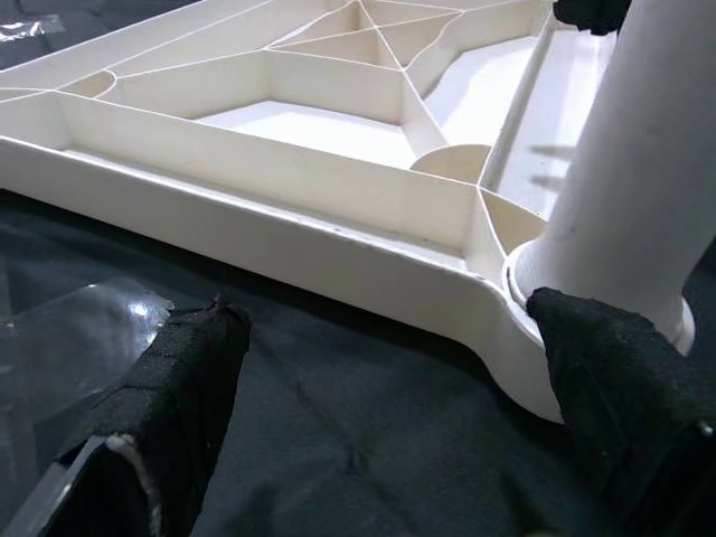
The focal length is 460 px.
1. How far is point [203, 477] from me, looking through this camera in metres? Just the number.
0.075
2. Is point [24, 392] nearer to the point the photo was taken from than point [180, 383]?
nope
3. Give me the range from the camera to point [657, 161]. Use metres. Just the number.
0.100
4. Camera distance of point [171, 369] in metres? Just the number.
0.068
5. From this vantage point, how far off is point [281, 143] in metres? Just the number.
0.210
